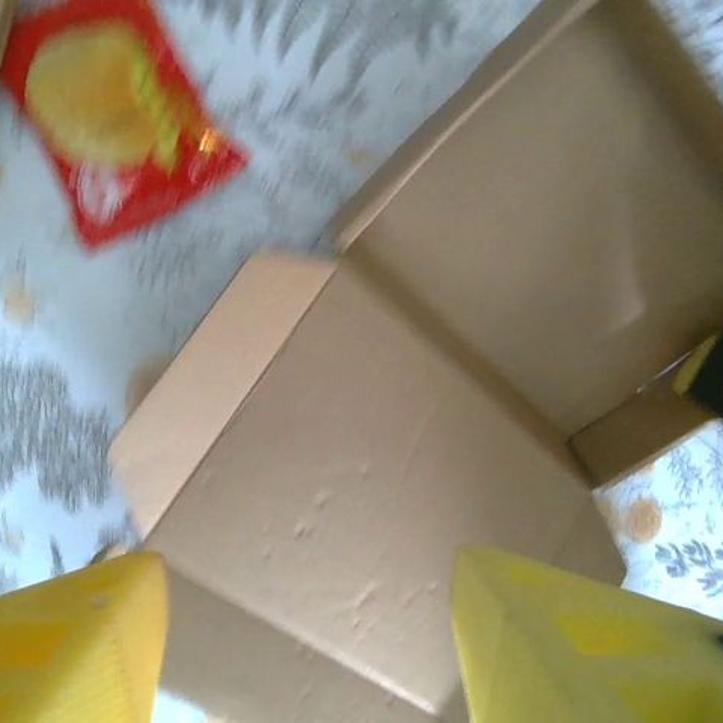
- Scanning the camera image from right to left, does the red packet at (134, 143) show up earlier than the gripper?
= no
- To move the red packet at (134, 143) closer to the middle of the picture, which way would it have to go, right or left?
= right
